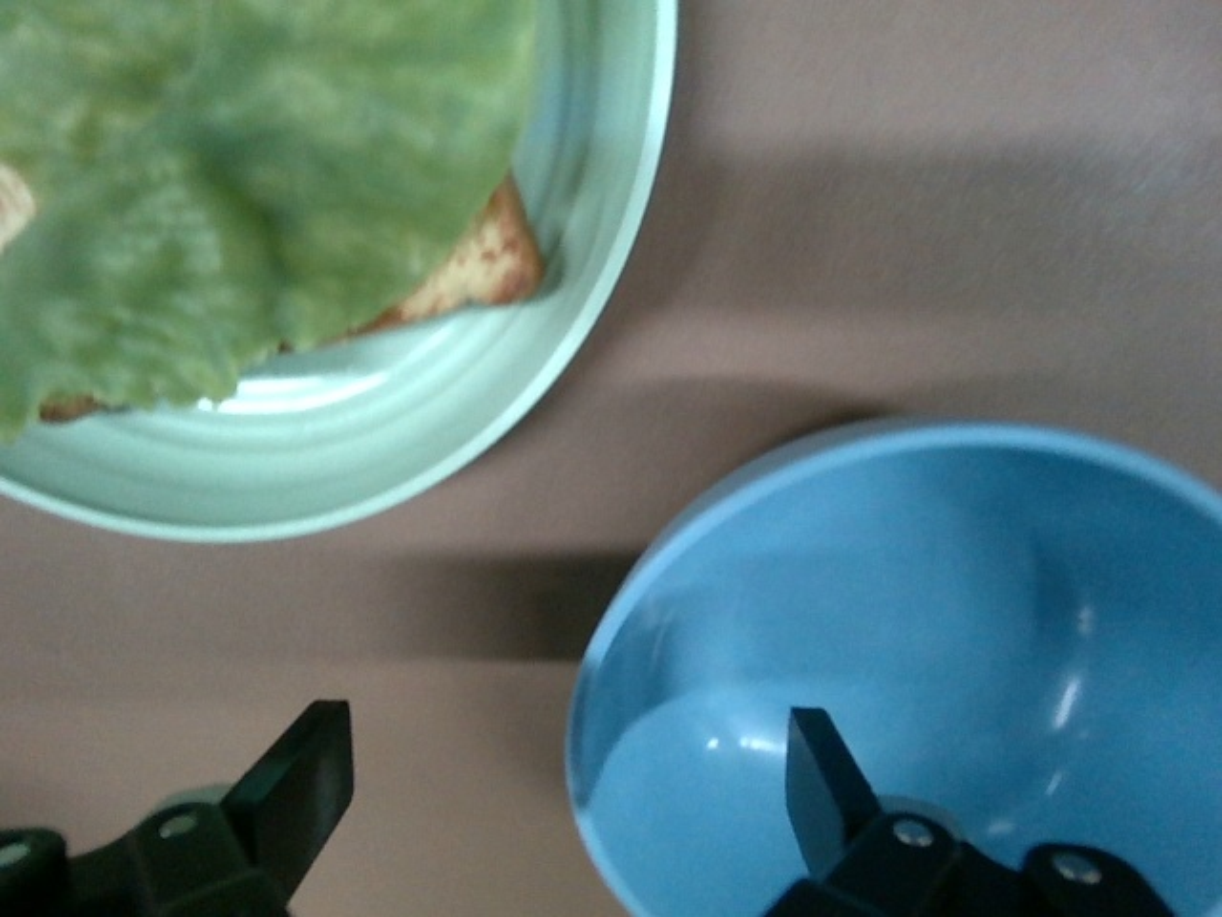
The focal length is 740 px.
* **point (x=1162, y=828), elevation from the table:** 0.044m.
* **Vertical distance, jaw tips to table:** 0.036m.
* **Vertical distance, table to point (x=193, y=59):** 0.032m.
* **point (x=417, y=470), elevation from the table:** 0.026m.
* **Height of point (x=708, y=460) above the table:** 0.000m.
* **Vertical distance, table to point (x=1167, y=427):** 0.000m.
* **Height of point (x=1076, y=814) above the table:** 0.032m.
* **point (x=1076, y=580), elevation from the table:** 0.017m.
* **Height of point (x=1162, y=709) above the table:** 0.034m.
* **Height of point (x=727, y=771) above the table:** 0.021m.
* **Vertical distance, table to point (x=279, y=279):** 0.039m.
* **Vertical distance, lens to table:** 0.169m.
